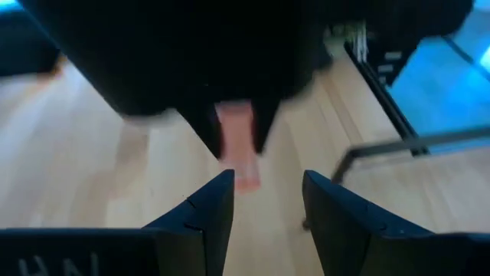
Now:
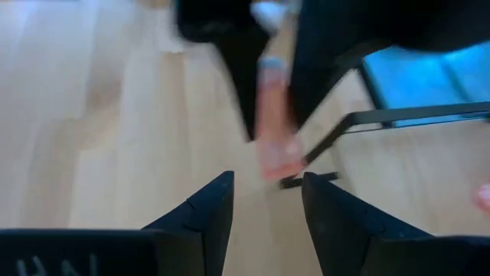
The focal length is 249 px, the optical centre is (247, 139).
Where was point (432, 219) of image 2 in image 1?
hidden
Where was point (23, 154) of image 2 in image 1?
[63, 206]
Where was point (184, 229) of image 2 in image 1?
on the gripper
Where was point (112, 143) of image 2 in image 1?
[138, 192]
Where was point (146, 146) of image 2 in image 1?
[168, 192]
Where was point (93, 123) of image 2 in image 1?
[122, 174]
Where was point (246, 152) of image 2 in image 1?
[264, 194]
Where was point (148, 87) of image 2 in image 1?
[171, 137]
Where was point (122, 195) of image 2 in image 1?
hidden
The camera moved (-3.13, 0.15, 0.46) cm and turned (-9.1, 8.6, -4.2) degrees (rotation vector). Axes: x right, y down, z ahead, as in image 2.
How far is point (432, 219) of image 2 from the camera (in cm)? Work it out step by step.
Match in image 1: hidden, so can't triangulate
Depth by eye ≈ 20.5 cm
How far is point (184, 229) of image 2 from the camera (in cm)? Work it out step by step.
Match in image 1: it moves with the camera, so can't triangulate
Depth by eye ≈ 5.9 cm
